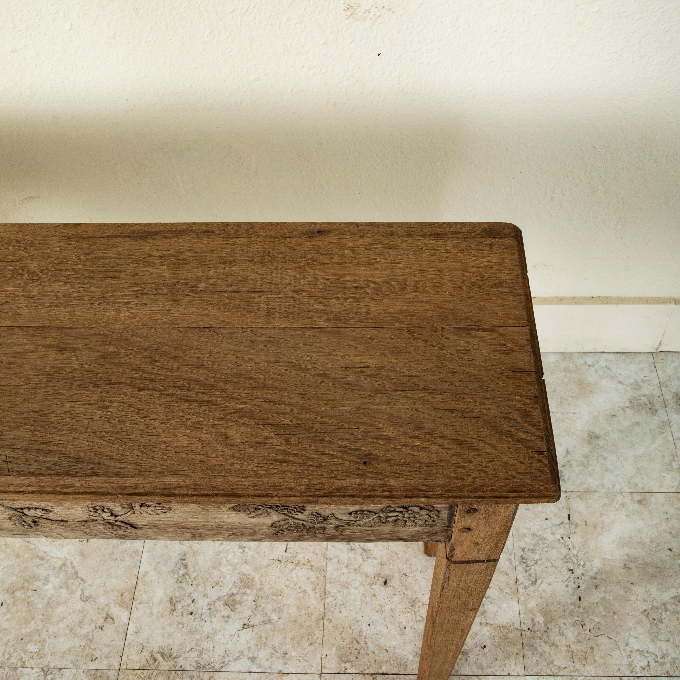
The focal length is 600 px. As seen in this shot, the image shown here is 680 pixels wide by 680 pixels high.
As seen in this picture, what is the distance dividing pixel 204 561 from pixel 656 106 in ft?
4.58

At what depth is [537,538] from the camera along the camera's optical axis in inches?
58.7

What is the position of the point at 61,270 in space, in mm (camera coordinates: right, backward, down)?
(-431, -932, -107)

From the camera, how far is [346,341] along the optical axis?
854 mm

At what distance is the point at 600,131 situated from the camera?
1.20m

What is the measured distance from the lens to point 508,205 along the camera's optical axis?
4.48 ft

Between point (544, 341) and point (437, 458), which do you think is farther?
point (544, 341)

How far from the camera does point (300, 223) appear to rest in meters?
0.97

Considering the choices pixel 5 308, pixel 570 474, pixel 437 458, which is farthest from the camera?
pixel 570 474

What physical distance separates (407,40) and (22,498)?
0.93m

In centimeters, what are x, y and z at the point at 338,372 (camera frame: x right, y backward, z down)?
(0, -83, 4)

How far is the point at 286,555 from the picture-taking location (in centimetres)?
149

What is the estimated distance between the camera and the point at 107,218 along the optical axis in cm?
142

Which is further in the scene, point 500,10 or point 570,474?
point 570,474

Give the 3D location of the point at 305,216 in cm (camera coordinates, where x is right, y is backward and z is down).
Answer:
(-8, -140, -29)

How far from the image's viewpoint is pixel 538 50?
3.48 ft

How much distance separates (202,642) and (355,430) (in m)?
0.88

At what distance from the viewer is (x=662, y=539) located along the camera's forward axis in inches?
57.9

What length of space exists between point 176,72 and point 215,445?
0.72 meters

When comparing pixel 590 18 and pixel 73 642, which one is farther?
pixel 73 642

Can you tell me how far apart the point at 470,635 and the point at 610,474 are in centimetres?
55

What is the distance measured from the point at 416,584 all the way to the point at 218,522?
29.8 inches

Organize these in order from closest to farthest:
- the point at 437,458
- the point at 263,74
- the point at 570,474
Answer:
1. the point at 437,458
2. the point at 263,74
3. the point at 570,474
